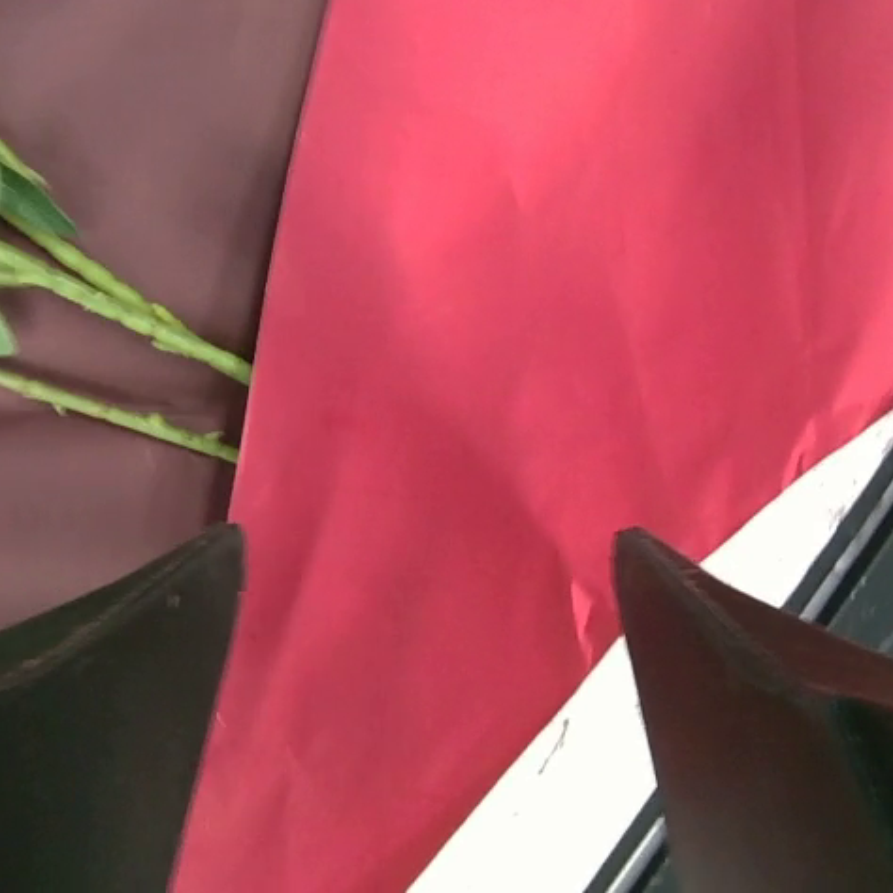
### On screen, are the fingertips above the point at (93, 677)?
Yes.

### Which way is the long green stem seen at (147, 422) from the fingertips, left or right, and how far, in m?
0.093 meters to the left.

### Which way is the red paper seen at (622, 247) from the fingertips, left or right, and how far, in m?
0.069 meters to the right.

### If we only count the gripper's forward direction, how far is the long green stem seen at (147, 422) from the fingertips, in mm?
77 millimeters.

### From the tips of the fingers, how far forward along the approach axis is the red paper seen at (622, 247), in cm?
15.6 centimeters.

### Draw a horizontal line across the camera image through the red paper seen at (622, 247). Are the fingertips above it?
No.

